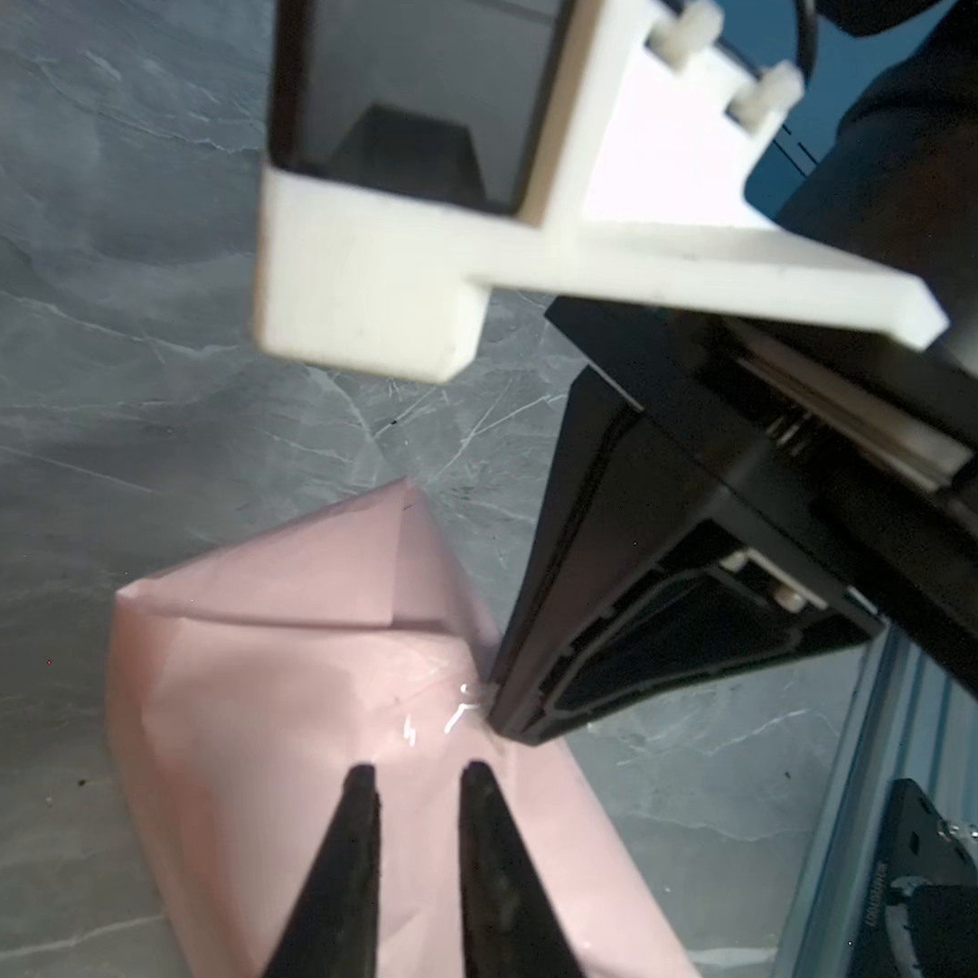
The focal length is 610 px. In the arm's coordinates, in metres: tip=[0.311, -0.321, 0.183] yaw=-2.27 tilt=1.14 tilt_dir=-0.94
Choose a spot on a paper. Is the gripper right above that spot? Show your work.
Paper: pixel (296, 651)
Going straight down, the gripper lands at: (194, 865)
Error right in the picture ~ -0.012 m (measured parallel to the ground, though from here the point appears right of the landing spot)
Error up in the picture ~ 0.030 m
Picture right, in the arm's axes = (cos(yaw), sin(yaw)) = (cos(-2.27), sin(-2.27)) = (-0.644, -0.765)
Picture up, in the arm's axes = (-sin(yaw), cos(yaw)) = (0.765, -0.644)
Move = error right * picture right + error up * picture up = -0.012 * (-0.644, -0.765) + 0.030 * (0.765, -0.644) = (0.031, -0.010) m
New position = tip + move = (0.311, -0.321) + (0.031, -0.010) = (0.342, -0.331) m
Length of the move = sqrt(0.031**2 + (-0.010)**2) = 0.033 m
Lined up (within 0.02 m)? 0.033 >= 0.02, so no
